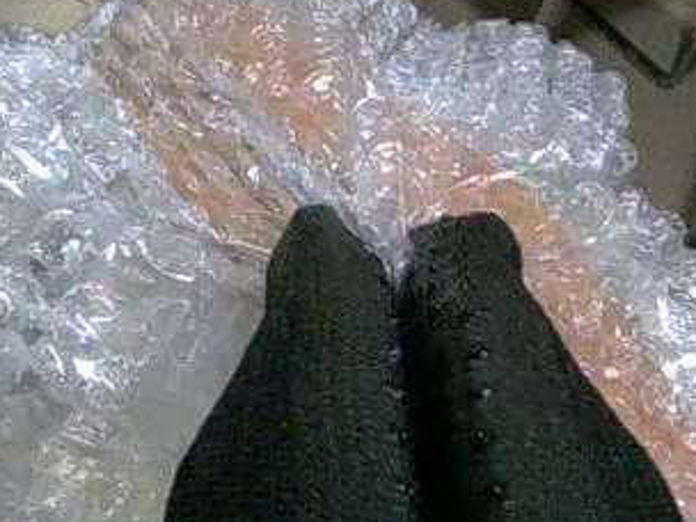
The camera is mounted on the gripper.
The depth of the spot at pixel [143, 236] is 4.4 inches.
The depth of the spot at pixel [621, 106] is 5.4 inches.
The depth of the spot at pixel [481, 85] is 5.1 inches.
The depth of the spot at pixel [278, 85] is 4.7 inches.
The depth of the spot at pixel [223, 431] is 2.6 inches.
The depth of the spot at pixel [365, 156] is 4.4 inches.
